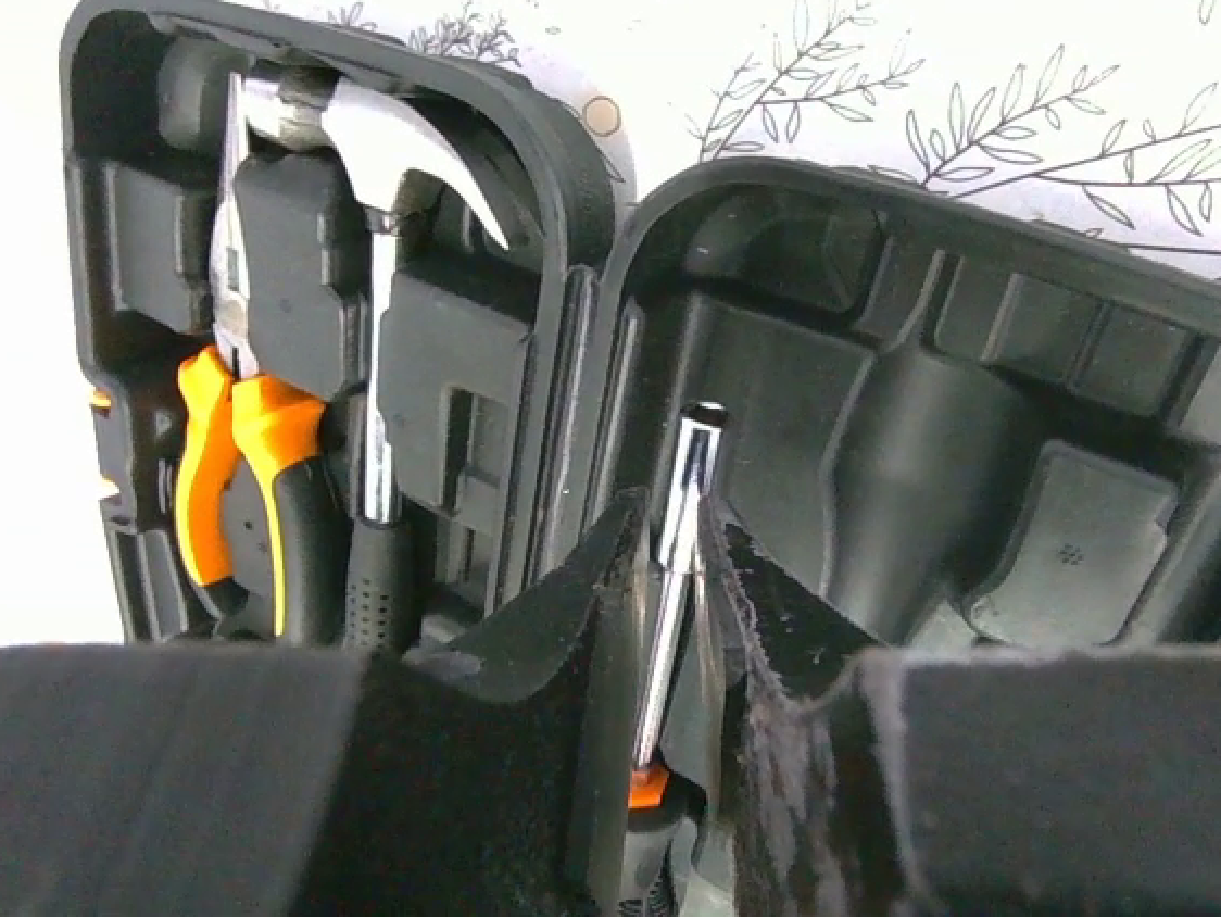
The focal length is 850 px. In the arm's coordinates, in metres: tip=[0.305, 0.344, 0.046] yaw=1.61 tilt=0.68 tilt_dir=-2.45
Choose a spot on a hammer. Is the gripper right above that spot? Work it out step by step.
Hammer: at (398, 161)
Spot straight below the gripper: (724, 463)
Offset right in the picture ~ -0.066 m
Offset up in the picture ~ 0.057 m
Picture right, in the arm's axes = (cos(yaw), sin(yaw)) = (cos(1.61), sin(1.61)) = (-0.039, 0.999)
Picture up, in the arm's axes = (-sin(yaw), cos(yaw)) = (-0.999, -0.039)
Move = offset right * picture right + offset up * picture up = -0.066 * (-0.039, 0.999) + 0.057 * (-0.999, -0.039) = (-0.054, -0.068) m
New position = tip + move = (0.305, 0.344) + (-0.054, -0.068) = (0.251, 0.276) m
Length of the move = sqrt((-0.054)**2 + (-0.068)**2) = 0.087 m
Lined up (within 0.02 m)? 0.087 >= 0.02, so no
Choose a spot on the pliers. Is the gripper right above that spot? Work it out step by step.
Pliers: at (248, 416)
Spot straight below the gripper: (724, 463)
Offset right in the picture ~ -0.123 m
Offset up in the picture ~ -0.005 m, after correcting for the viewing angle (in raw pixels, the point is above the landing spot)
Picture right, in the arm's axes = (cos(yaw), sin(yaw)) = (cos(1.61), sin(1.61)) = (-0.039, 0.999)
Picture up, in the arm's axes = (-sin(yaw), cos(yaw)) = (-0.999, -0.039)
Move = offset right * picture right + offset up * picture up = -0.123 * (-0.039, 0.999) + (-0.005) * (-0.999, -0.039) = (0.010, -0.123) m
New position = tip + move = (0.305, 0.344) + (0.010, -0.123) = (0.315, 0.221) m
Length of the move = sqrt(0.010**2 + (-0.123)**2) = 0.123 m
Lined up (within 0.02 m)? 0.123 >= 0.02, so no
